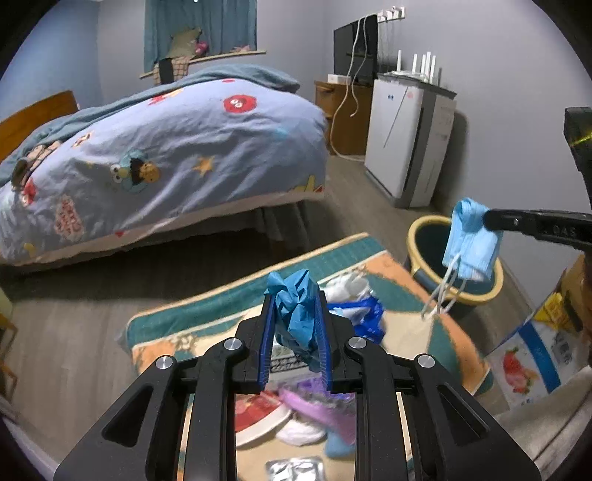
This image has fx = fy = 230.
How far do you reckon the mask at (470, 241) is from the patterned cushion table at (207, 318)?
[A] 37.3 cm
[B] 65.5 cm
A

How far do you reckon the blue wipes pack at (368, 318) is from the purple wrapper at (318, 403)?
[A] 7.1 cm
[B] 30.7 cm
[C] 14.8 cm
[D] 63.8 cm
C

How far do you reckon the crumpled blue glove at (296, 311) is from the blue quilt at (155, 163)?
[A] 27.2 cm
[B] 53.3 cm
B

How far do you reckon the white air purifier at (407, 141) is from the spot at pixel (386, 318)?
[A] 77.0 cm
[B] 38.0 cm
A

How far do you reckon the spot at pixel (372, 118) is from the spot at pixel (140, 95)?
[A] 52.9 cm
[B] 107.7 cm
B

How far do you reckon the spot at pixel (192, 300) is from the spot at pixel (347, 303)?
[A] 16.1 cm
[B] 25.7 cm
B

